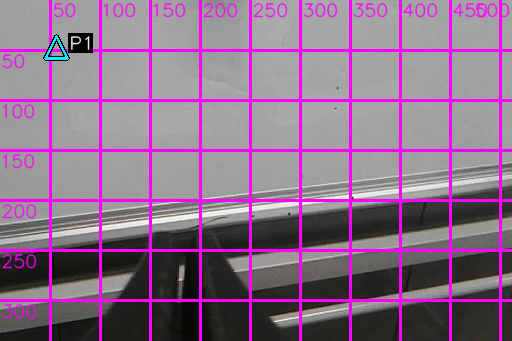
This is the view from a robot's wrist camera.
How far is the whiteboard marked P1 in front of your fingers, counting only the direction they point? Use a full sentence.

The forward offset of the whiteboard marked P1 from the gripper's fingertips along the tool axis is 16 cm.

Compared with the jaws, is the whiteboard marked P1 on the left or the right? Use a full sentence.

To reach the whiteboard marked P1, the hand has to go left.

